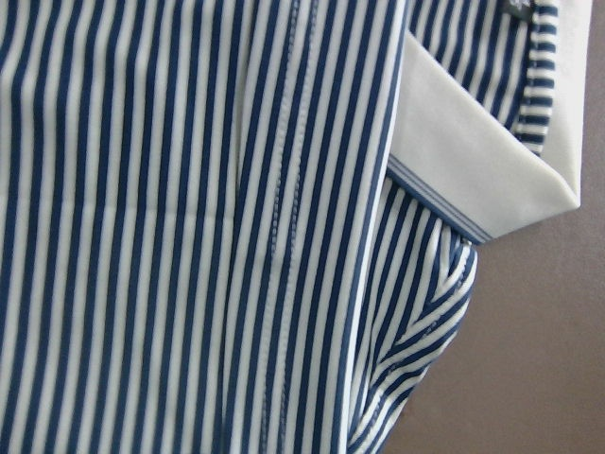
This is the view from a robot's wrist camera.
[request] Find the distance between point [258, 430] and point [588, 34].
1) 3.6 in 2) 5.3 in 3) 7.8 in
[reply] 3
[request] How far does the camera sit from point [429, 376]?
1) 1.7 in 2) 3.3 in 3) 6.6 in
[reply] 3
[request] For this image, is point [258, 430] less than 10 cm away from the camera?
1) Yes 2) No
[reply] 2
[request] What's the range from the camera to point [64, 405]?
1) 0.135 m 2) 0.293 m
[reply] 1
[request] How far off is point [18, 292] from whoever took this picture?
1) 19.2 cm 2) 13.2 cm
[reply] 2
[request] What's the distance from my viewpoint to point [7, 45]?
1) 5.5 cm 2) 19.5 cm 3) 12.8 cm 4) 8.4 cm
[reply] 3
